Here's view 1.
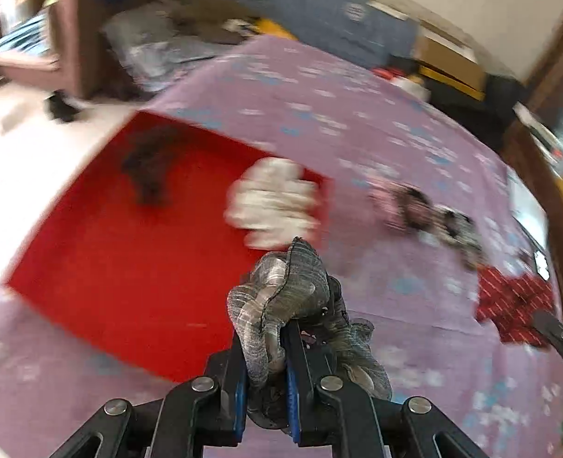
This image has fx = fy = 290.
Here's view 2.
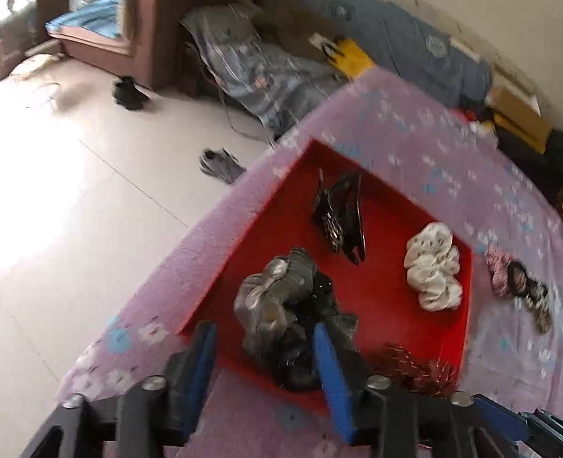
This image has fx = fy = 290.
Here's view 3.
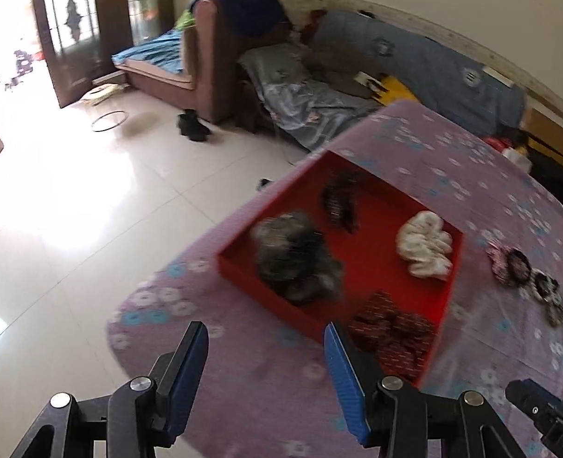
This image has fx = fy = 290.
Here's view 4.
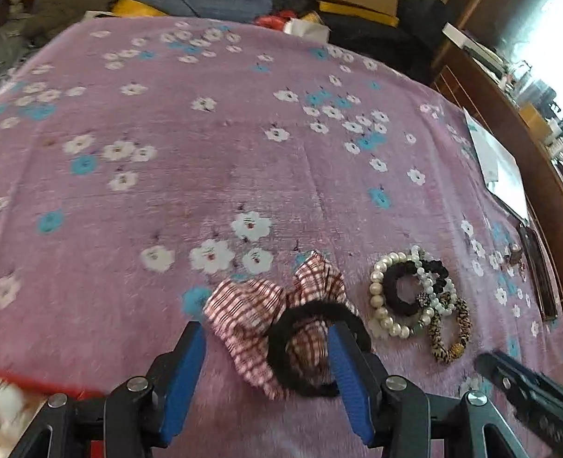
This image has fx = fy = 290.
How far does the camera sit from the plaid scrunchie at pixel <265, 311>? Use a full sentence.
The camera sees the plaid scrunchie at pixel <265, 311> at a depth of 14.0 centimetres.
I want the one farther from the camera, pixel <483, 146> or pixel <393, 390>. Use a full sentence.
Of pixel <483, 146> and pixel <393, 390>, the one with the larger depth is pixel <483, 146>.
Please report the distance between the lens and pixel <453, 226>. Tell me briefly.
Pixel <453, 226> lies at roughly 27.3 centimetres from the camera.
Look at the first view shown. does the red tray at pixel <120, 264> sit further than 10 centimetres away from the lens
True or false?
true
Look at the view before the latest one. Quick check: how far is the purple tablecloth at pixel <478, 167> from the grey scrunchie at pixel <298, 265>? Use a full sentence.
The straight-line distance between the purple tablecloth at pixel <478, 167> and the grey scrunchie at pixel <298, 265> is 54.7 centimetres.
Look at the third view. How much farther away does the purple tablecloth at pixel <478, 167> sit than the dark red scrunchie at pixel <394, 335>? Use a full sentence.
The distance from the camera to the purple tablecloth at pixel <478, 167> minus the distance to the dark red scrunchie at pixel <394, 335> comes out to 28.7 centimetres.
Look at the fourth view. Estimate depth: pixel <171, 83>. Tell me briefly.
Along the camera's viewing axis, pixel <171, 83> is 25.4 centimetres out.
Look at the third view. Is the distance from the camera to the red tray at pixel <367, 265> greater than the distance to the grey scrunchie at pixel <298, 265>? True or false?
true
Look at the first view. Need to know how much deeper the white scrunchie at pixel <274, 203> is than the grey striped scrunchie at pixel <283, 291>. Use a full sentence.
The distance from the camera to the white scrunchie at pixel <274, 203> exceeds that to the grey striped scrunchie at pixel <283, 291> by 15.8 centimetres.
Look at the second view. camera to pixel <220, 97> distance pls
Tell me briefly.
Pixel <220, 97> sits 147.5 centimetres from the camera.
